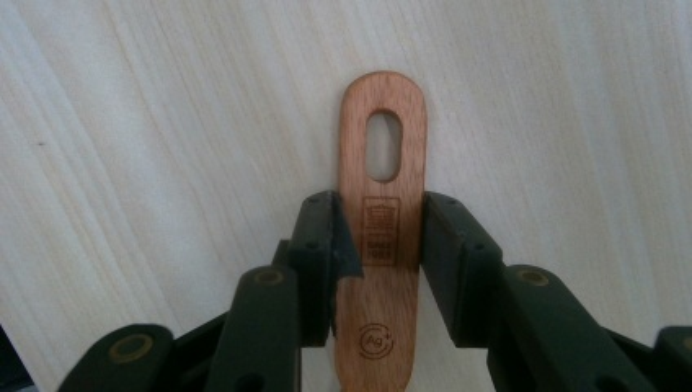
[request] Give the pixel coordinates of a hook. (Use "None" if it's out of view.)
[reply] None
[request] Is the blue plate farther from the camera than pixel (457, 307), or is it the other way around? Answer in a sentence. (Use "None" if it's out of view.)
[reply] None
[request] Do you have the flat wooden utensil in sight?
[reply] yes
